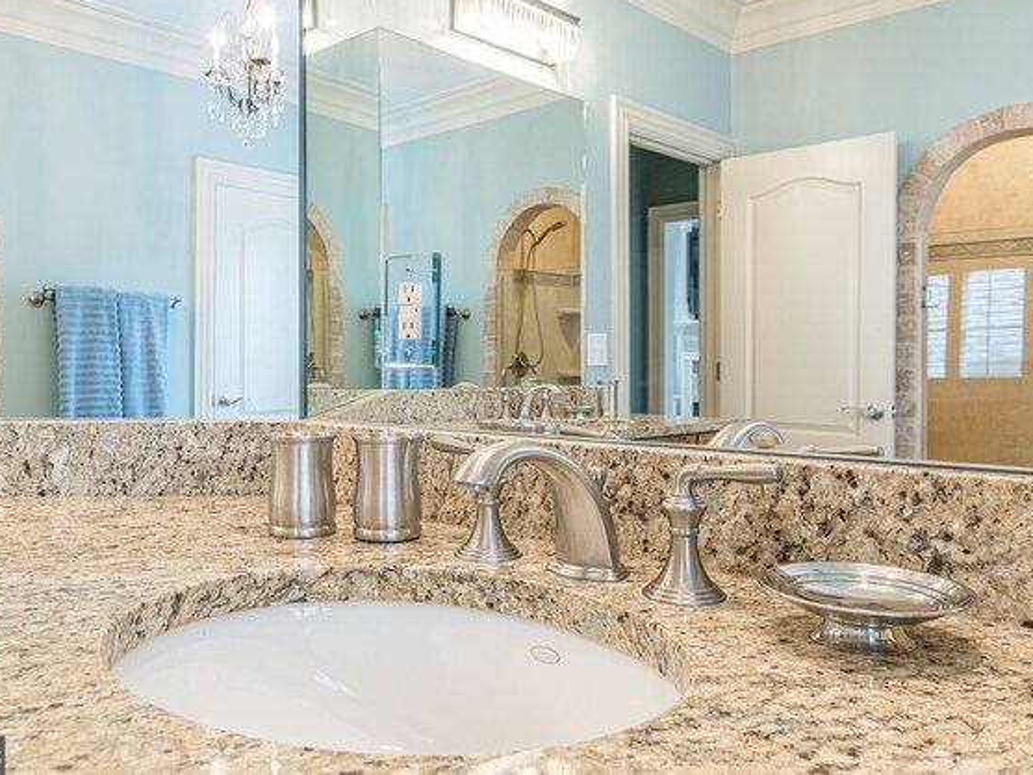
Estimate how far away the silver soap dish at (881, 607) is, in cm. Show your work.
Edge pixels: (761, 579), (973, 602)
Physical span ≈ 18.7 cm
Span in the image = √((973 - 761)² + (602 - 579)²) = 213 px
Focal length ≈ 820 px
Depth = focal length · physical span / span in the image = 820 · 18.7 / 213 = 72.0 cm
